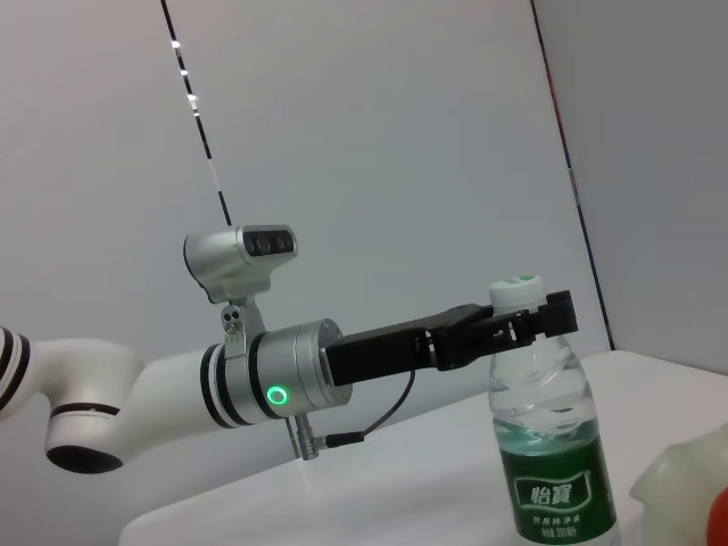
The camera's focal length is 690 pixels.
Operator: Roughly how far is pixel (108, 258) from pixel (601, 373) in the actual scene?
Robot: 55.1cm
Operator: In this picture, how far from the camera is pixel (407, 152)?
Robot: 79.1cm
Operator: Estimate the real-world distance between pixel (472, 283) and pixel (58, 287).
Robot: 45.5cm
Operator: What's the z-distance of pixel (601, 373) from the camera?
Robot: 77.4cm
Operator: Depth estimate for pixel (472, 283), please.
Robot: 81.6cm
